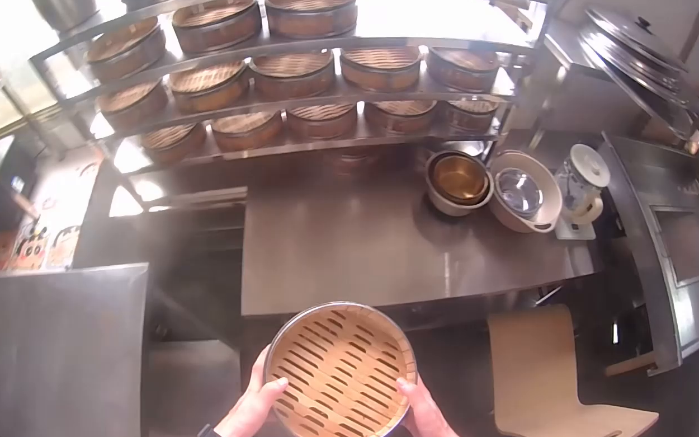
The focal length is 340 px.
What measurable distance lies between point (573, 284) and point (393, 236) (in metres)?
0.924

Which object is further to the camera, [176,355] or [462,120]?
[176,355]

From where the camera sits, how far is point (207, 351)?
5.144ft

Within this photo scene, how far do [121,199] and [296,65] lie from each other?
2.564 feet

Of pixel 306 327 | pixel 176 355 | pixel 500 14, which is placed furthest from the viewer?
pixel 176 355

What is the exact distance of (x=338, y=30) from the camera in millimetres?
670

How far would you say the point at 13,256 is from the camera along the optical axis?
2.722 ft

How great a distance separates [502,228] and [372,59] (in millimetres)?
630

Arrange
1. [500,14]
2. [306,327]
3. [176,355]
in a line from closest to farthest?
[306,327] < [500,14] < [176,355]

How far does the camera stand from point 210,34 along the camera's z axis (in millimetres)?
602

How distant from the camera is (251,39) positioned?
0.662 m

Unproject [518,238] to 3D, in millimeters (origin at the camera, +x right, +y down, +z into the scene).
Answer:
(548, 58, 1009)

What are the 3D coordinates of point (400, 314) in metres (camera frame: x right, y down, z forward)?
(0.180, 0.325, 1.146)

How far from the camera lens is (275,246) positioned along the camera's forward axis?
4.760 ft

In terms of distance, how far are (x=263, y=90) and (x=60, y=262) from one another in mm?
866

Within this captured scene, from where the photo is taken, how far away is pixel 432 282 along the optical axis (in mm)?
2175

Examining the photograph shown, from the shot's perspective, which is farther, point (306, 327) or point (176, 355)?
point (176, 355)

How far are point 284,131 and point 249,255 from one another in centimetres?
66.7

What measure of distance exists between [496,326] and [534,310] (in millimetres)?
216

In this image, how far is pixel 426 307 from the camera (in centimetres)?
118.6

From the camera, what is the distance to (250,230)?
1.336 meters

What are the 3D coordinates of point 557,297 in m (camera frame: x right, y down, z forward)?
(1.016, 0.353, 1.402)
